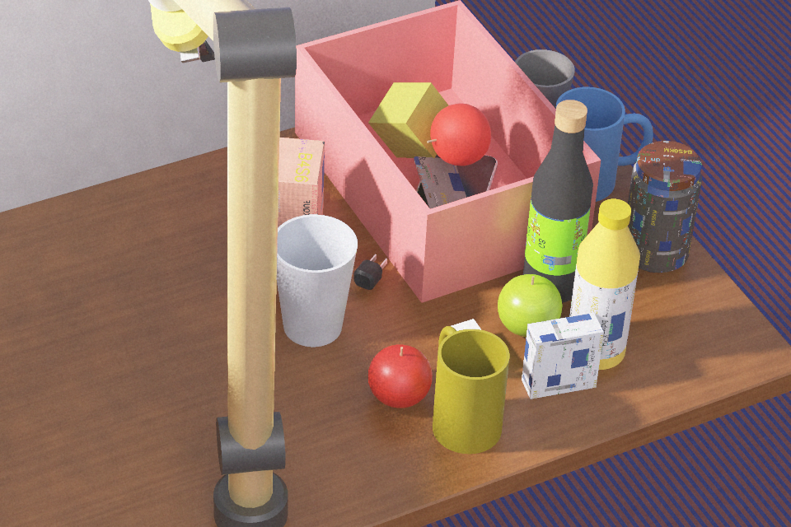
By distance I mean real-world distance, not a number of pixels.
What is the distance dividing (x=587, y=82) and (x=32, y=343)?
1.689 m

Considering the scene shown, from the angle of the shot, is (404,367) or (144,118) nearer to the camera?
(404,367)

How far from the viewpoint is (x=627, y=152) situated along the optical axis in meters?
3.628

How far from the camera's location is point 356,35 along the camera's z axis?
8.055ft

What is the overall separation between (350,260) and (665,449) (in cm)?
107.9

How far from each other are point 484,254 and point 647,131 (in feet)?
0.818

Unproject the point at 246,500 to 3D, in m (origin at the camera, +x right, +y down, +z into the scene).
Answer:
(-0.134, 0.214, 2.058)

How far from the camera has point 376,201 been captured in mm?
2351

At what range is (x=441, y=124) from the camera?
2369mm

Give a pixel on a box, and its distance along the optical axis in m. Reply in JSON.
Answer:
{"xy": [562, 355], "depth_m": 2.196}

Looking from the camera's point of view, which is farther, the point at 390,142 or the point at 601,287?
the point at 390,142

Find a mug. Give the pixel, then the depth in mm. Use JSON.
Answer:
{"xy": [470, 389], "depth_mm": 2111}

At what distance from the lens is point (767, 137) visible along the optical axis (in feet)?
12.039

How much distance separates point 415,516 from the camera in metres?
2.124

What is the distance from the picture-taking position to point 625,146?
3638 mm

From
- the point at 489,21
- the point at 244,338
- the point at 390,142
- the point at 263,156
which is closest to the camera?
the point at 263,156

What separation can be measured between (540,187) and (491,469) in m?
0.288

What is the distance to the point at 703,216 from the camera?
11.557 ft

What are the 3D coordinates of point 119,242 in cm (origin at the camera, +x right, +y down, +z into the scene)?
(-28.7, -2.2, 237.0)
